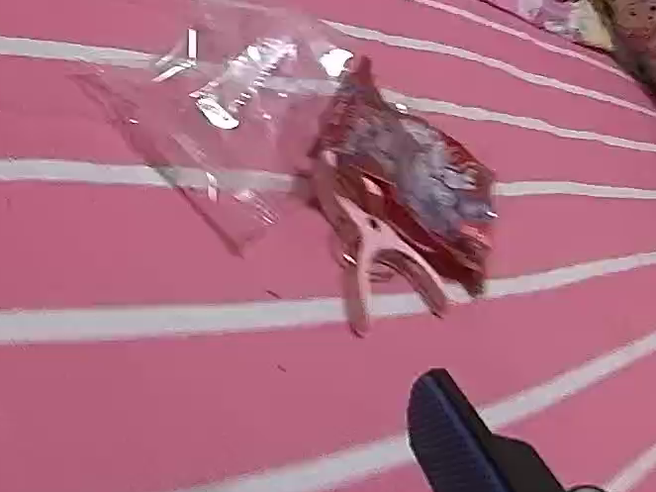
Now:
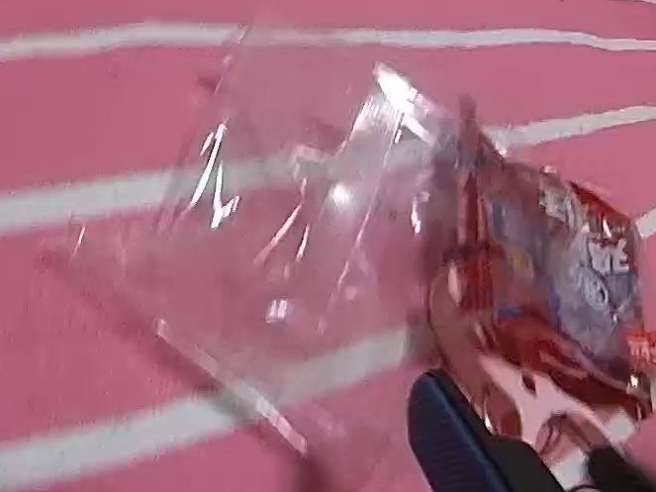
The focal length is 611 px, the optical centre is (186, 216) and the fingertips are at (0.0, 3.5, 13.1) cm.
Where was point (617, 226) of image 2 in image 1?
[476, 168]
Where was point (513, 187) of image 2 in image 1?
[390, 119]
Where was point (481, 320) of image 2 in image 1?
[344, 178]
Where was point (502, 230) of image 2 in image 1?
[375, 141]
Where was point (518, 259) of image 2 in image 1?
[379, 153]
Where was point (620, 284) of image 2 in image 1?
[465, 196]
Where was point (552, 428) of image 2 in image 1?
[388, 261]
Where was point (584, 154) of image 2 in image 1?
[468, 131]
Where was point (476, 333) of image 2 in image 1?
[339, 185]
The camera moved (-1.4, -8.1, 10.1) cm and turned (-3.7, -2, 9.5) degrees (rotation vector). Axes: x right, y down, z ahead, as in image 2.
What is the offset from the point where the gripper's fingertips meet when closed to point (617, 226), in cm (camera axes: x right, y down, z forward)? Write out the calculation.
In image 1: (476, 168)
Lens distortion: too large to triangulate
Depth by eye ≈ 20.9 cm
Right of the camera ≈ 18.1 cm
Down from the camera ≈ 0.4 cm
From the fingertips = (right, down, depth) - fingertips = (18.1, 0.4, 20.9) - (0.0, 3.5, 13.1) = (18.1, -3.1, 7.8) cm
Between the fingers? no
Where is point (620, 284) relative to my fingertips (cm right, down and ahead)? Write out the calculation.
In image 1: (465, 196)
Lens distortion: too large to triangulate
Depth by eye ≈ 18.9 cm
Right of the camera ≈ 16.6 cm
Down from the camera ≈ 2.6 cm
From the fingertips = (right, down, depth) - fingertips = (16.6, 2.6, 18.9) - (0.0, 3.5, 13.1) = (16.6, -0.9, 5.8) cm
Between the fingers? no
